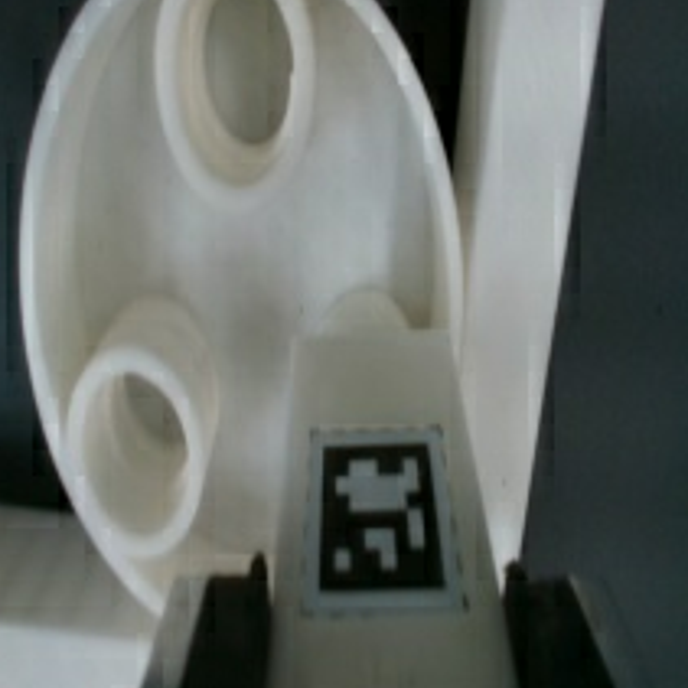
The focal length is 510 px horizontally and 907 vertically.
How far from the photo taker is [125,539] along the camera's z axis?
13.4 cm

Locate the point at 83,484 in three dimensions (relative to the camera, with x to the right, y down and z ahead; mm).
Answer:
(-66, 20, 132)

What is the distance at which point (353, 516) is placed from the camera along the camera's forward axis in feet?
0.254

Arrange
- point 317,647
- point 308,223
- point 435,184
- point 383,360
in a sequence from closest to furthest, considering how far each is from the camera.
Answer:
point 317,647 < point 383,360 < point 435,184 < point 308,223

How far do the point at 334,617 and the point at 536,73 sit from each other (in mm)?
79

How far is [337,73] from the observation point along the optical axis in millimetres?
129

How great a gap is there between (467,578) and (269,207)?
0.088 meters

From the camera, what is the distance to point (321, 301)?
146mm

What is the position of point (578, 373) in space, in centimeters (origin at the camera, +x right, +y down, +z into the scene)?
(7.2, 0.5, 15.7)

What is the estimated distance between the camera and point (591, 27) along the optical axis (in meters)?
0.107

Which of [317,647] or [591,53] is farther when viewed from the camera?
[591,53]

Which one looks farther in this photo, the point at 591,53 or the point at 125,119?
the point at 125,119

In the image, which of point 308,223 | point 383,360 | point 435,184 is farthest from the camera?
point 308,223

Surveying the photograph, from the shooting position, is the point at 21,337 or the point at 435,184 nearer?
the point at 435,184

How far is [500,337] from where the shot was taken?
0.402 ft

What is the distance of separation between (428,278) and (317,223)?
3.1 cm

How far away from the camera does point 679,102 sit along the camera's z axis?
140 mm

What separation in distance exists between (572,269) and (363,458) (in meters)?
0.095

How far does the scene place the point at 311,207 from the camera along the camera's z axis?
14.0cm

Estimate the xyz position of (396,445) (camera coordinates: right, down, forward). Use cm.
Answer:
(0.9, 0.9, 8.4)

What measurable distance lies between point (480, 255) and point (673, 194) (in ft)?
0.225

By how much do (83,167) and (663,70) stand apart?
0.502 feet

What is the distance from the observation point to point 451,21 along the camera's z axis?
5.30 inches
